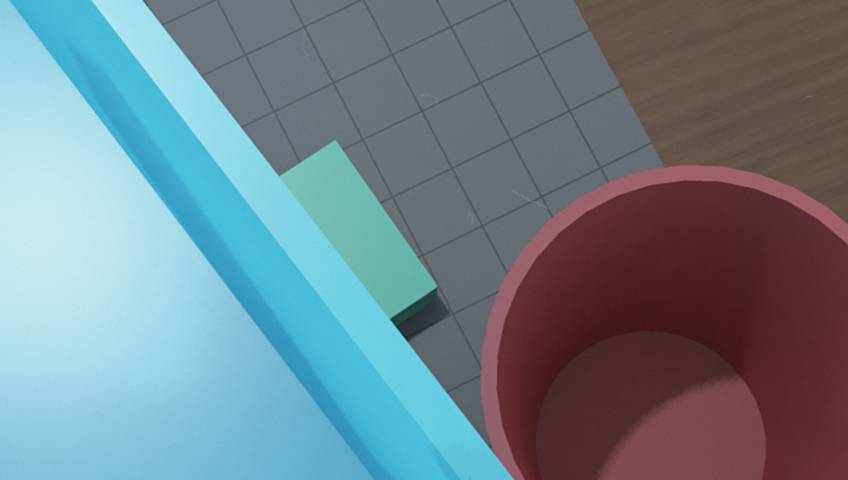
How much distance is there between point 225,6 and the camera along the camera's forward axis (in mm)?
535

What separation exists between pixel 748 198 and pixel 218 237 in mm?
106

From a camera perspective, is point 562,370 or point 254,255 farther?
point 562,370

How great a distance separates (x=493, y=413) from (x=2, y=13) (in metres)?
0.182

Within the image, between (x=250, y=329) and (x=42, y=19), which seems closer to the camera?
(x=42, y=19)

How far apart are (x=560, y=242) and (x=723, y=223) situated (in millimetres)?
37

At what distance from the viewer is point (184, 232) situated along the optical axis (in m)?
0.519

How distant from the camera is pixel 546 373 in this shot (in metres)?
0.497

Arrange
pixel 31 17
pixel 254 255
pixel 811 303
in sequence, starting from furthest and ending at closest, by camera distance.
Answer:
pixel 31 17 > pixel 811 303 > pixel 254 255

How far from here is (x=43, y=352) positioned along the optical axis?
0.513 metres

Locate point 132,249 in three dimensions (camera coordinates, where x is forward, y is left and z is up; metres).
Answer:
(0.518, 0.068, -0.002)

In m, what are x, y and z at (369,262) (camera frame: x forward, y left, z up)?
(0.507, 0.012, -0.005)

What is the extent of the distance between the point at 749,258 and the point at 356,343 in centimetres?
14.0

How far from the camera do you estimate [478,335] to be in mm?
517

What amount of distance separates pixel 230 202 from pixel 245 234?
0.015 meters

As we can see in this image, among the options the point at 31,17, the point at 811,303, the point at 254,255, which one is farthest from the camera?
the point at 31,17

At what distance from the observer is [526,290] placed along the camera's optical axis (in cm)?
43.3

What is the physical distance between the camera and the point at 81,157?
523 millimetres

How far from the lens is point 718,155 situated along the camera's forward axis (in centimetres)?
145.9

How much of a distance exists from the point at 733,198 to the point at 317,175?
115 mm

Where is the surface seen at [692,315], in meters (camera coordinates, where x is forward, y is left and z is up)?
(0.500, -0.060, -0.017)

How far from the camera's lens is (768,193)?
42.9cm
